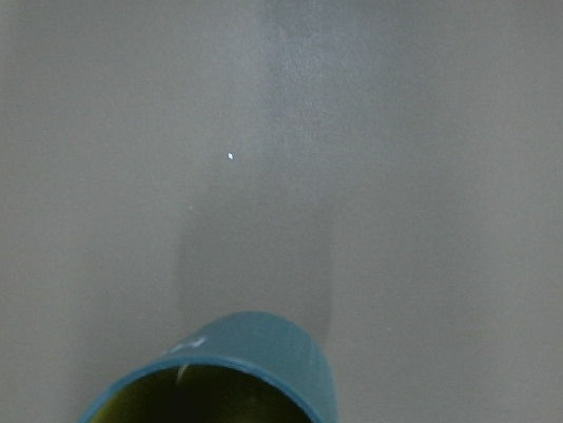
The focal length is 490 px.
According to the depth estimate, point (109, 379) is 0.283 m from the camera.
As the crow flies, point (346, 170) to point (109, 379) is 0.185 m.
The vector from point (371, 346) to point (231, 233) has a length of 0.106 m.
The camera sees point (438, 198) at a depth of 0.296 m.
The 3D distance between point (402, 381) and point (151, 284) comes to 0.156 m.
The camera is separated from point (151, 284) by 0.292 m.
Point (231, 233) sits 0.295 m from the camera.
